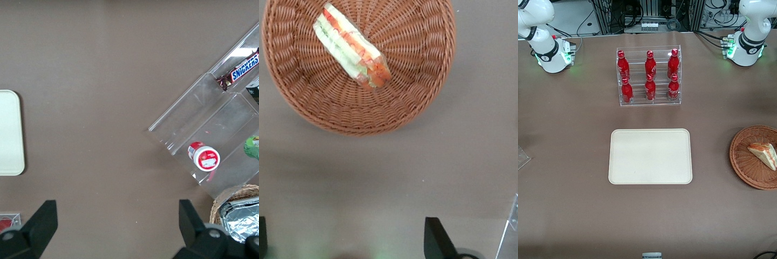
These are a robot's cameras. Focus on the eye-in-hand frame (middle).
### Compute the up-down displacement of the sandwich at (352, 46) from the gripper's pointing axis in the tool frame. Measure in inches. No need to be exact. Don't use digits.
five inches up

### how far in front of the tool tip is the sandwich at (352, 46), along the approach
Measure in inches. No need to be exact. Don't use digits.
nine inches

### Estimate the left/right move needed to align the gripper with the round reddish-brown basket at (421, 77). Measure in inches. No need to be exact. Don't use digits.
four inches to the right

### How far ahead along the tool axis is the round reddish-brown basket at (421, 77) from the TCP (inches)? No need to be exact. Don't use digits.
twelve inches

